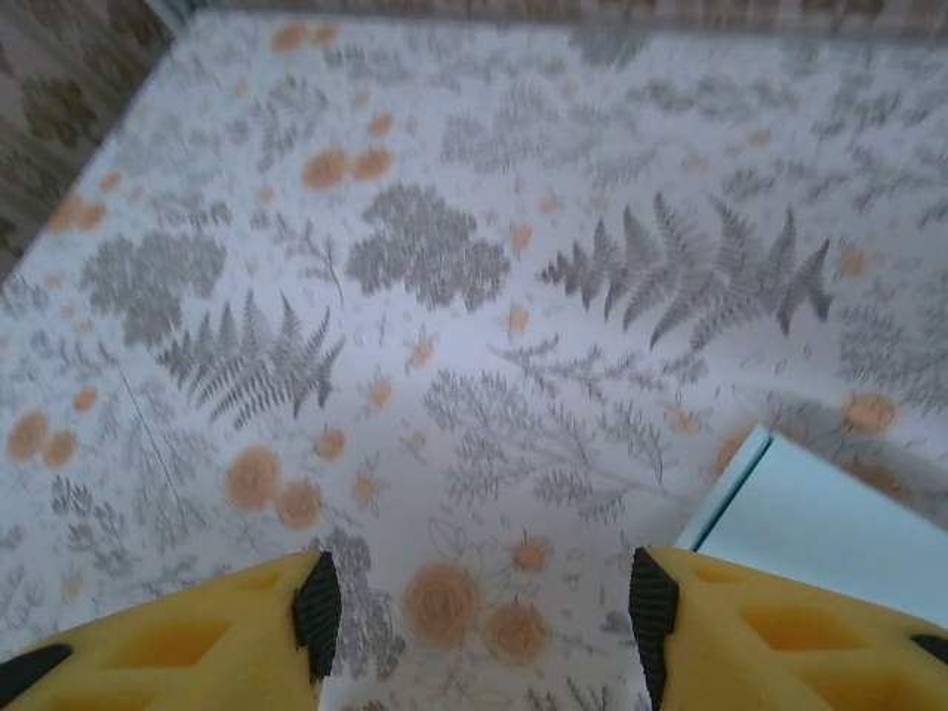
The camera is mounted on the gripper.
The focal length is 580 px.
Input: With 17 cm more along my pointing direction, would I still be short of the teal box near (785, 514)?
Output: No.
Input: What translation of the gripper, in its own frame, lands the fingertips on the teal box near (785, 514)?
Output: 12.2 cm to the right, 8.3 cm down, 11.0 cm forward.
